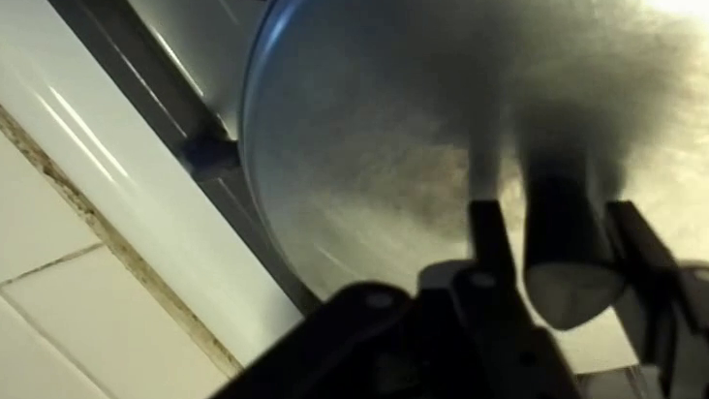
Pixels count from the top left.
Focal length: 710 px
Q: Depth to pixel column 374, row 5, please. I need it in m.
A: 0.141 m.
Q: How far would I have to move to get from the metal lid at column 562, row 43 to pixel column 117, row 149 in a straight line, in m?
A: 0.201 m.
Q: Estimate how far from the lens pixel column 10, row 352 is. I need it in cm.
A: 35.2 cm.
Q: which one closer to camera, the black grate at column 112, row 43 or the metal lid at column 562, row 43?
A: The metal lid.
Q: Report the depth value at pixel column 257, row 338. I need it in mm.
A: 350 mm.
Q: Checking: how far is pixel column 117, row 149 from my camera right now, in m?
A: 0.288 m.
